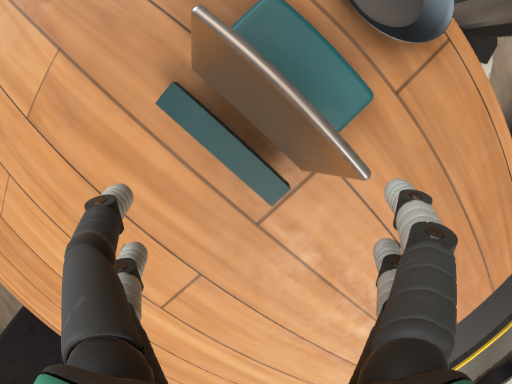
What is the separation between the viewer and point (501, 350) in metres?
1.713

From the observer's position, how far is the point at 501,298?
132.7cm

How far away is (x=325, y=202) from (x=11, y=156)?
0.459 metres

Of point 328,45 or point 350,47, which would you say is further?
point 350,47

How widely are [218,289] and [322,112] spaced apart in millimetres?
268

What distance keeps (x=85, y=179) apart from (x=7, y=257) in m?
0.336

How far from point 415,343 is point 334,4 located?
284 mm

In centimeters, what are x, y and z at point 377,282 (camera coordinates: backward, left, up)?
(-11.5, -6.0, -4.5)

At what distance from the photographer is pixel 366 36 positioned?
0.222 meters

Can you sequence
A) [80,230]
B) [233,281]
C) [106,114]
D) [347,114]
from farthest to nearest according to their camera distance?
1. [233,281]
2. [106,114]
3. [347,114]
4. [80,230]

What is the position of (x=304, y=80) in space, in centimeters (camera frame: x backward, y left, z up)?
(-21.2, -4.2, 9.7)

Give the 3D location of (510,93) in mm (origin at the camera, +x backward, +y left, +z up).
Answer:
(-888, -1416, 548)

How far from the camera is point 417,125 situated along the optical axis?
0.256 metres

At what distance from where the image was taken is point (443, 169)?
0.275 m

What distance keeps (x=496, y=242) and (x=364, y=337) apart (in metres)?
0.301

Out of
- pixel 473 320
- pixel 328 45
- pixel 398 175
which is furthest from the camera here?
pixel 473 320

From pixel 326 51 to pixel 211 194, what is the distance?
19.2 centimetres

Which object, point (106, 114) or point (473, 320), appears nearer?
point (106, 114)

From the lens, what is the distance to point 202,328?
1.266 feet

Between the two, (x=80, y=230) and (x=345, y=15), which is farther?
(x=345, y=15)

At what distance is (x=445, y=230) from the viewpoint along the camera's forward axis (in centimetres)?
7.2

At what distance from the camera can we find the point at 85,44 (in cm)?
22.3

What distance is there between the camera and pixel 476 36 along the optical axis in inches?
26.82
